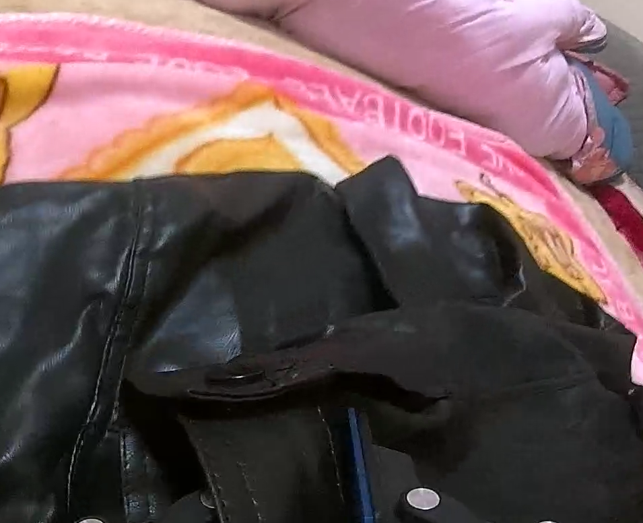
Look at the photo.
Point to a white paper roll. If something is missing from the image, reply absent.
absent
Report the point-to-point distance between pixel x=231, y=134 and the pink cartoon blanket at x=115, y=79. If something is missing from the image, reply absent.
11.2 cm.
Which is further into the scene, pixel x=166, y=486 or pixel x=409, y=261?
Pixel x=409, y=261.
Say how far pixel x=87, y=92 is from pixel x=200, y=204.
18.5 cm.
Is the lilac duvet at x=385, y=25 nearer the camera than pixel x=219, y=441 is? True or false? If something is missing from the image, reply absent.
False.
